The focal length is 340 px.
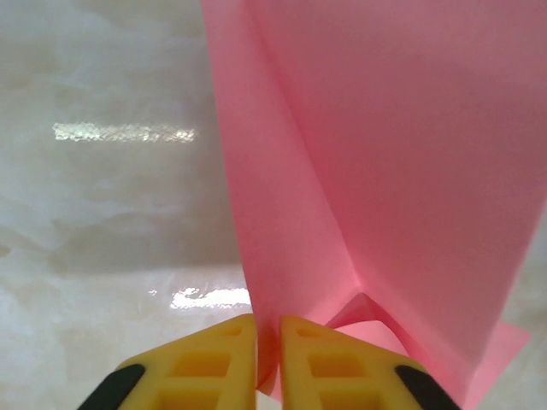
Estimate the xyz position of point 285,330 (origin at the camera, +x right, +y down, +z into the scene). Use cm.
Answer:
(0.4, 2.9, 7.9)

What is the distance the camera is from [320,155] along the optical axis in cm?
10.7

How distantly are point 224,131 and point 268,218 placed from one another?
0.030 metres

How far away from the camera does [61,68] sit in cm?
9.4

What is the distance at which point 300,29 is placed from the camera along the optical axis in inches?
3.75

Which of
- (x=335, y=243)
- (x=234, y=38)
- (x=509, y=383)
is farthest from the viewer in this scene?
(x=509, y=383)

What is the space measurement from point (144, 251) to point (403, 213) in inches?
3.45

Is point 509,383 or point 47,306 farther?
point 509,383

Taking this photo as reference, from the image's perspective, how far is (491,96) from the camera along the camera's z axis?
0.104 meters

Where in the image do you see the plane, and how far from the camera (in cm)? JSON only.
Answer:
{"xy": [411, 153], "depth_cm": 10.8}

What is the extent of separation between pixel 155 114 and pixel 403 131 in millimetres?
77

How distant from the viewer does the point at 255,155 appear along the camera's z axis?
103 millimetres

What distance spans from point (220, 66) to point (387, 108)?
52 mm

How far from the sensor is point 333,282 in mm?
118

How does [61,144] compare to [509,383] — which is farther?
[509,383]

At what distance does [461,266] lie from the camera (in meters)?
0.121

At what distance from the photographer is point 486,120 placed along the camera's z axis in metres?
0.106

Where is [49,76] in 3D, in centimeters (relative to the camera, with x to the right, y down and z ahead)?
(-6.2, -3.7, 9.4)
